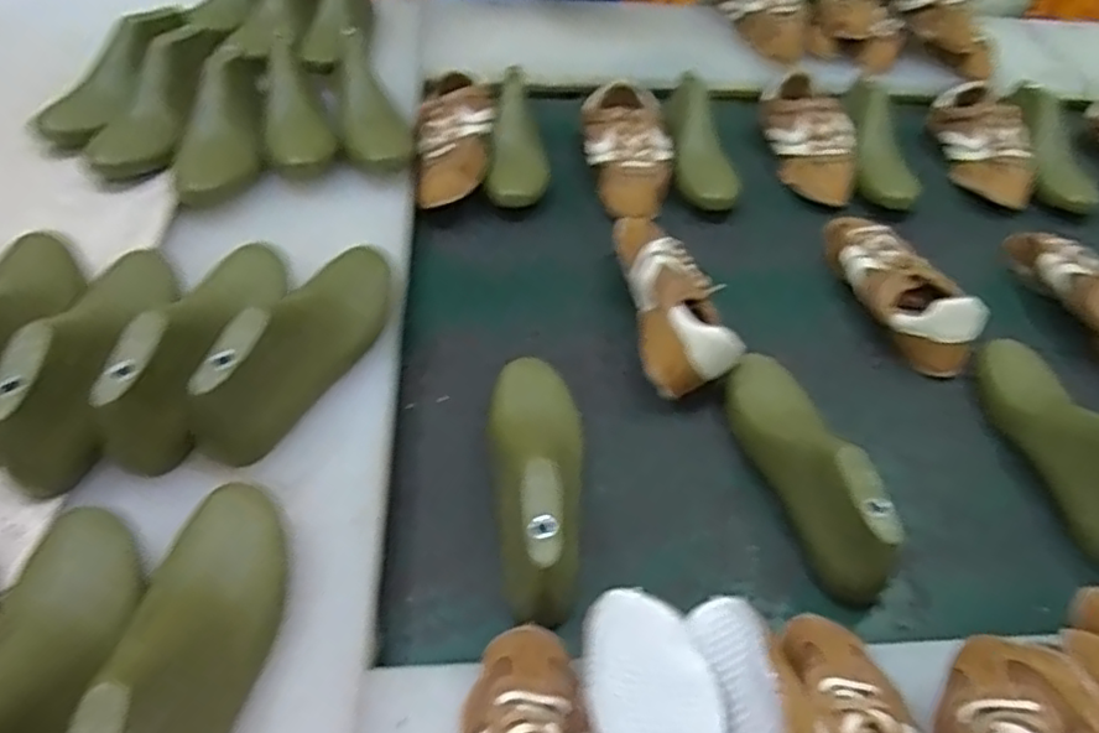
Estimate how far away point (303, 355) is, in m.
0.583
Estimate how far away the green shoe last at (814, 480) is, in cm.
62.4
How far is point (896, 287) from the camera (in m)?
0.777
